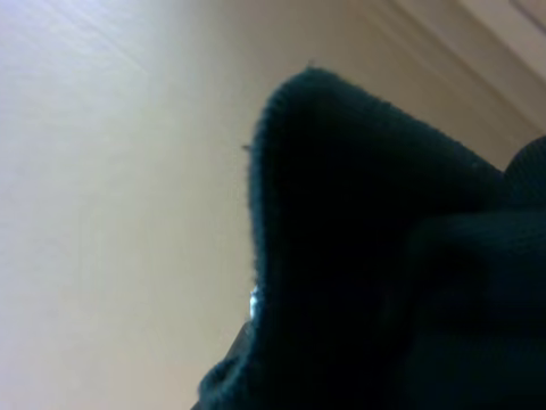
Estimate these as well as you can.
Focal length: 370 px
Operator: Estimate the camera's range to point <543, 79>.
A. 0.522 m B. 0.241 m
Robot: A. 0.522 m
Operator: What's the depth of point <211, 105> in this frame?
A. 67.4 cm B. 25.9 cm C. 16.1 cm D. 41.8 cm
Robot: D. 41.8 cm
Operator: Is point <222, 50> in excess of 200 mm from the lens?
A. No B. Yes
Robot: B. Yes
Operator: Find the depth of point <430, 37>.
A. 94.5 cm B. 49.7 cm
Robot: B. 49.7 cm
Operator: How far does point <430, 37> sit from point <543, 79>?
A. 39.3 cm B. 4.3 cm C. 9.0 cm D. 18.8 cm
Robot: D. 18.8 cm
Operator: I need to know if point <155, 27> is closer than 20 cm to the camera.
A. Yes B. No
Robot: B. No
